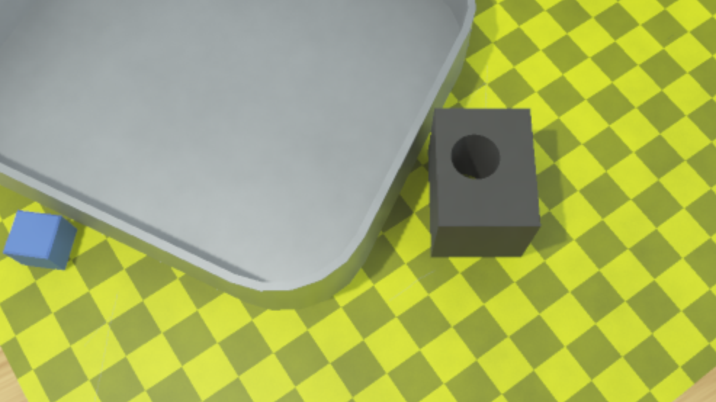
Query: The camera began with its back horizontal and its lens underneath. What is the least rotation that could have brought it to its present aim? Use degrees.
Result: ~21 deg.
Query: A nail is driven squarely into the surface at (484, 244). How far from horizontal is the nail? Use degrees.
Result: ~0 deg.
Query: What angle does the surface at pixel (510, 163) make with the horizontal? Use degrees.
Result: ~0 deg.
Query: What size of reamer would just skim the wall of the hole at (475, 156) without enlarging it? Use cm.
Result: ~2.9 centimetres.
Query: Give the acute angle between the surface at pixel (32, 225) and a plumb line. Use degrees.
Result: ~90 deg.
